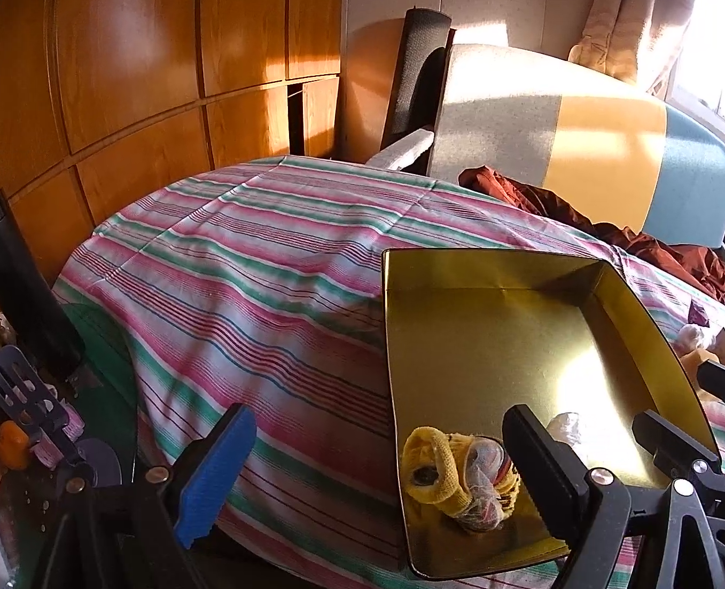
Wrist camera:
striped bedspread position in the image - (252,260)
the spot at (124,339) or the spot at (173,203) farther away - the spot at (173,203)
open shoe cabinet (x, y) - open shoe cabinet not found
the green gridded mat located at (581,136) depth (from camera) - no green gridded mat visible
